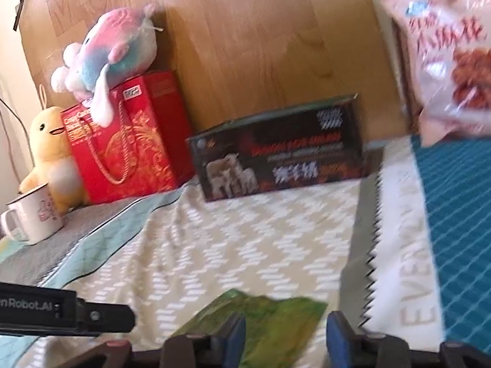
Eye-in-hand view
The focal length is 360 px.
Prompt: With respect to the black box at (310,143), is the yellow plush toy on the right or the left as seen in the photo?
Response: Left.

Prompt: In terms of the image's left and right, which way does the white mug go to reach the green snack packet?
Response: Right.

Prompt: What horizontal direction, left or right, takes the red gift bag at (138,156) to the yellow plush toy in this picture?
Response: Left.

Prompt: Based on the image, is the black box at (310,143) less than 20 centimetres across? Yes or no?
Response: Yes.

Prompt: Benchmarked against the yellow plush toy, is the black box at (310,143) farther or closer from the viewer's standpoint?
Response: Closer.

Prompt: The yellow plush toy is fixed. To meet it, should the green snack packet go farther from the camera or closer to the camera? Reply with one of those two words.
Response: Farther.

